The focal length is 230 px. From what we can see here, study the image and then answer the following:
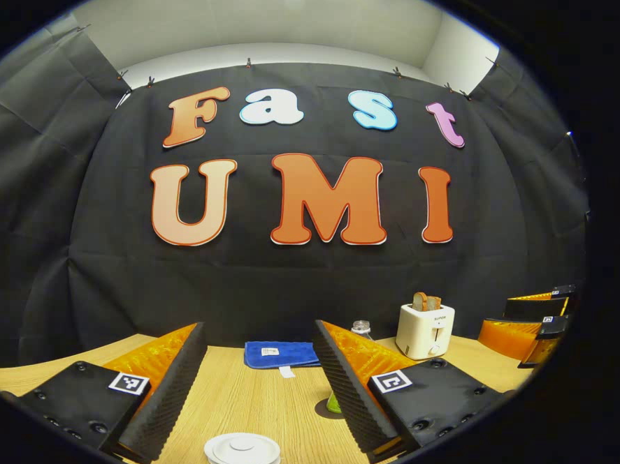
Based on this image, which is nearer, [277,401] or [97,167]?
[277,401]

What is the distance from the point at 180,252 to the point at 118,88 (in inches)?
40.39

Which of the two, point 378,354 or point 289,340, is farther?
point 289,340

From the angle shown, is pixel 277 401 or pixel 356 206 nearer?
pixel 277 401

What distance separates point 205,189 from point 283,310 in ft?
1.665

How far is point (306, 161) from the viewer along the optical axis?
69.3 cm

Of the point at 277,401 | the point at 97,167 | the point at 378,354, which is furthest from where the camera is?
the point at 97,167

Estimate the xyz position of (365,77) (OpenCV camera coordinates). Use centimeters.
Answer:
(32.9, -82.2, 80.3)

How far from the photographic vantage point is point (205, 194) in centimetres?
65.4

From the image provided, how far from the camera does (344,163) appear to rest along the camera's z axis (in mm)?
716

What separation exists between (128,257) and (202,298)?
12.50 inches

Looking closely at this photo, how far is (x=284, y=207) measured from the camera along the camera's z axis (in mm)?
674

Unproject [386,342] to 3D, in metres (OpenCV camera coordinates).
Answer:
(0.285, 0.415, 0.644)

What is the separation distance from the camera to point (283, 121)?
28.05 inches

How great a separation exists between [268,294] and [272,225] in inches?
9.57

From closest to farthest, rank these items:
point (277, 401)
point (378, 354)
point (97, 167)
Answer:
point (378, 354), point (277, 401), point (97, 167)

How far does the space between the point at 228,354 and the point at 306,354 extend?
0.813ft

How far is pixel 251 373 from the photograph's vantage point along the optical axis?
1.527 ft

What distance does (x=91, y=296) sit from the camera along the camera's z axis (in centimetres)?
46.2

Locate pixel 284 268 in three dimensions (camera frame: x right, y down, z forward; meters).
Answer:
(-0.073, 0.126, 0.660)

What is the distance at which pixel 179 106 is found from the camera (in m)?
0.678

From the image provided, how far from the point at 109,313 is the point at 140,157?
0.701m

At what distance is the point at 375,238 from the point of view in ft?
2.262
